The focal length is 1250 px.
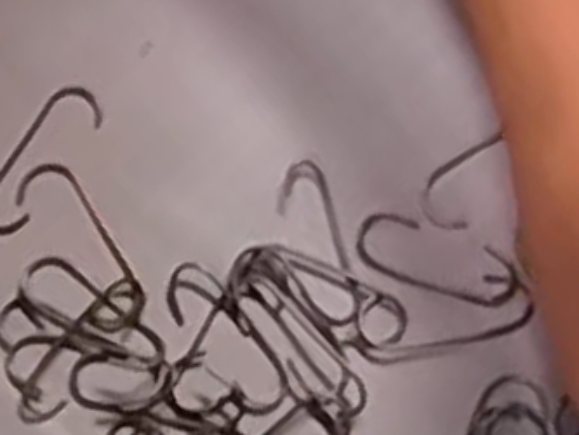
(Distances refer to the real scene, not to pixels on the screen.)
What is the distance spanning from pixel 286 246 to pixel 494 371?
0.190 feet

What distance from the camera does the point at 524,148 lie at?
0.26 metres

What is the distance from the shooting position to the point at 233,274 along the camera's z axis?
307mm

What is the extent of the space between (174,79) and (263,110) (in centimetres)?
2.5

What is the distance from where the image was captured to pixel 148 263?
30.8 centimetres

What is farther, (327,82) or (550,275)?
(327,82)

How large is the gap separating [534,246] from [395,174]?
0.189ft

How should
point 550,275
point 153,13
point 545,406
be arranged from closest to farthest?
point 550,275, point 545,406, point 153,13

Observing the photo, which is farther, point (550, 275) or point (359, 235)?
point (359, 235)

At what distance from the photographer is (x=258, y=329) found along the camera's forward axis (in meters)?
0.30

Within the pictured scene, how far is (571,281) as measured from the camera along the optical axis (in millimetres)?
256

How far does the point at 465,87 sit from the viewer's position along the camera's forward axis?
319 millimetres

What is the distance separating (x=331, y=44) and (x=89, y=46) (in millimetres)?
63

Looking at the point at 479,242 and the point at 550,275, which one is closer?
the point at 550,275

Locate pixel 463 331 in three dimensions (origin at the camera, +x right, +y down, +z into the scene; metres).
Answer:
(0.042, 0.027, 0.304)

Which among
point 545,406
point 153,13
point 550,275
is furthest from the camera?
point 153,13

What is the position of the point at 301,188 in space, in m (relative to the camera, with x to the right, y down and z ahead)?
(0.003, -0.007, 0.313)

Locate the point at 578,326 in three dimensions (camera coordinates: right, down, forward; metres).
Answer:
(0.058, 0.022, 0.256)

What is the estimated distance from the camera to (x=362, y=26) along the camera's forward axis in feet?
1.06

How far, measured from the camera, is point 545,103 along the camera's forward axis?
0.847ft

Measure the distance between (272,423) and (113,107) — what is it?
90 mm

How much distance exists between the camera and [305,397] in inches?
11.80

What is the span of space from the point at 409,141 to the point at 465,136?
0.01 meters
